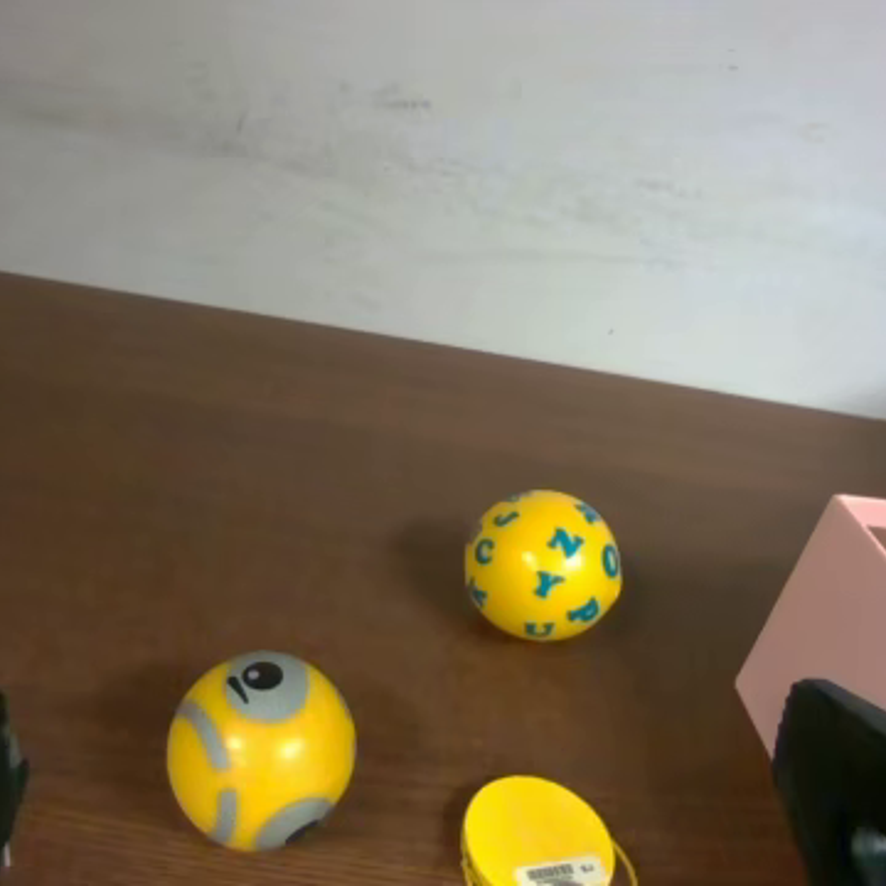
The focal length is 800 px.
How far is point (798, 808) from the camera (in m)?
0.09
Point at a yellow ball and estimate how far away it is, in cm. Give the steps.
Position in the image: (264, 724)
Endpoints: (190, 820), (328, 683)
Span in pixels = sqrt((328 - 190)**2 + (820 - 683)**2) = 194 px
Actual span ~ 5.6 cm
Depth = focal length * actual span / span in pixels = 800 * 5.6 / 194 = 23.1 cm
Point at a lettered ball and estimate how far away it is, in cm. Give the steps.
Position in the image: (542, 557)
Endpoints: (489, 512), (597, 620)
Span in pixels = sqrt((597 - 489)**2 + (620 - 512)**2) = 153 px
Actual span ~ 6.2 cm
Depth = focal length * actual span / span in pixels = 800 * 6.2 / 153 = 32.4 cm
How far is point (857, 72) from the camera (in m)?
0.52
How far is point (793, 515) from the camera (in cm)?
48.4
